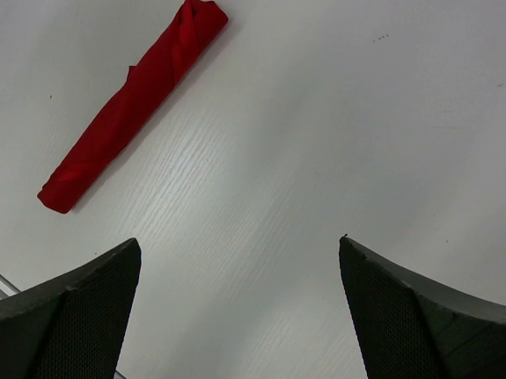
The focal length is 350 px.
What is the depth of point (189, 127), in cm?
34.4
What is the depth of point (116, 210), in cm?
36.3
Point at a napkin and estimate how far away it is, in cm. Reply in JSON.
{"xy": [130, 110], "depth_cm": 33.1}
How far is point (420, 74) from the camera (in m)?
0.30
